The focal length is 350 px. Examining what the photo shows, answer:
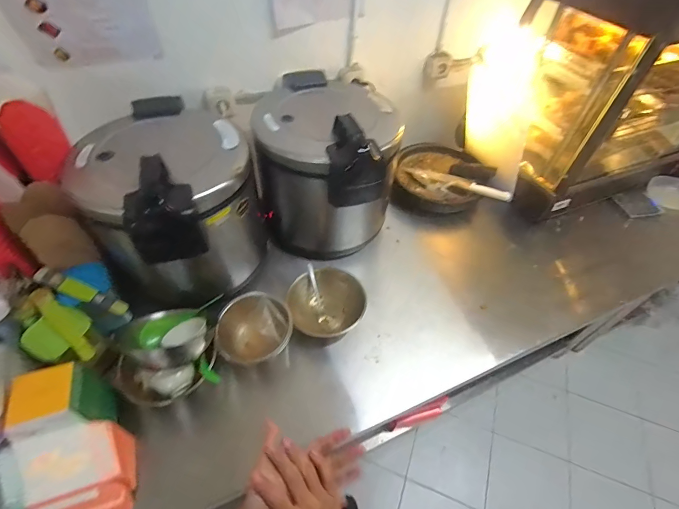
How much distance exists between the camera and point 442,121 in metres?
1.385

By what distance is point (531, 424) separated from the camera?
4.967ft

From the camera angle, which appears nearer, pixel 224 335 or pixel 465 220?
pixel 224 335

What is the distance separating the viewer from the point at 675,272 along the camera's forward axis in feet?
3.737

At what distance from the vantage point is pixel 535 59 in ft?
3.240

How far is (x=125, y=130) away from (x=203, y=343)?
0.506 metres

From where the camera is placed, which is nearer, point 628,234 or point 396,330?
point 396,330

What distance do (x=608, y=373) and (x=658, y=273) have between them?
983 mm

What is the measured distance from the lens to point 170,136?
83.2cm

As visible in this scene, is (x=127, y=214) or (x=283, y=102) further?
(x=283, y=102)

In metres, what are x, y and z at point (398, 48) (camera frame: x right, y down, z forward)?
(0.202, -0.707, 1.198)

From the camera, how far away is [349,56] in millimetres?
1154

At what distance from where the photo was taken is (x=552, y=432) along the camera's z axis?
149.2 centimetres

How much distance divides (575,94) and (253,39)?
920 mm

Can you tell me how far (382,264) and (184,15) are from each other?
33.50 inches

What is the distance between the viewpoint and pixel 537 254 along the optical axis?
3.750 feet

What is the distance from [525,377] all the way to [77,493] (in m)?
1.644

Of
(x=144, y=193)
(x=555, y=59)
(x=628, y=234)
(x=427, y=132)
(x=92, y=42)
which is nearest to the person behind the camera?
(x=144, y=193)

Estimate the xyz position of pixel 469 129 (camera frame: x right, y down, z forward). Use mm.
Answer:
(434, -418, 1162)

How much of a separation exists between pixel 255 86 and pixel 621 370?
216.8 centimetres

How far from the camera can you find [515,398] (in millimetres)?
1556

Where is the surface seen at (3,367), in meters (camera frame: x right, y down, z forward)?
(-0.632, 0.212, 0.655)

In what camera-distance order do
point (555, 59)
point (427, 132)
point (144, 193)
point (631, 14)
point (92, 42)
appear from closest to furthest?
point (144, 193) < point (631, 14) < point (92, 42) < point (555, 59) < point (427, 132)
